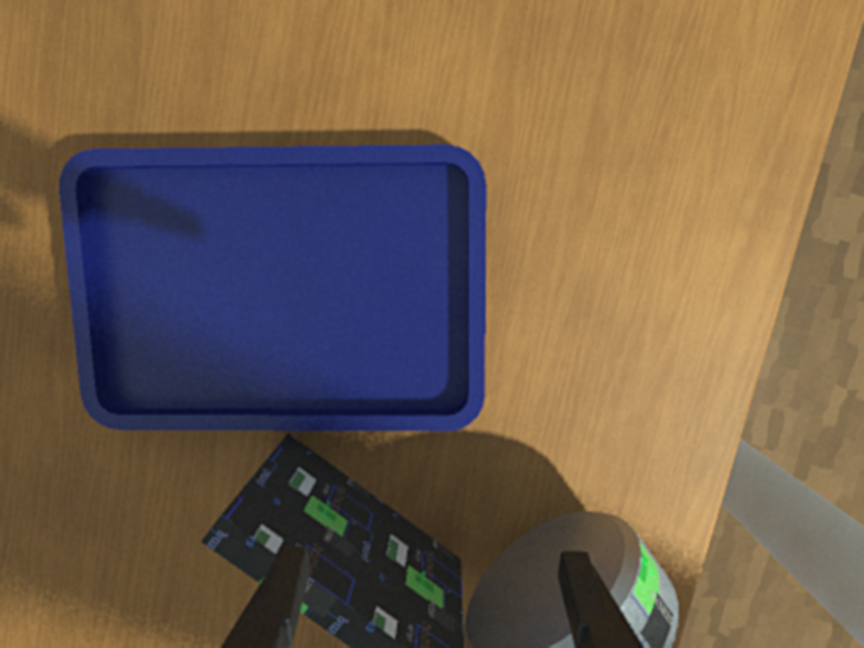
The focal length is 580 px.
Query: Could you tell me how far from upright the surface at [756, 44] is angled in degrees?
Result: 90
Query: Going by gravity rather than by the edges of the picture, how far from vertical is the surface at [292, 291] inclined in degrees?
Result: 90
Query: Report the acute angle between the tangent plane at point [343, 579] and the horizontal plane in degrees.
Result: 90
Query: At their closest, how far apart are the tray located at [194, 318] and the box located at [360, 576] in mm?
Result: 5
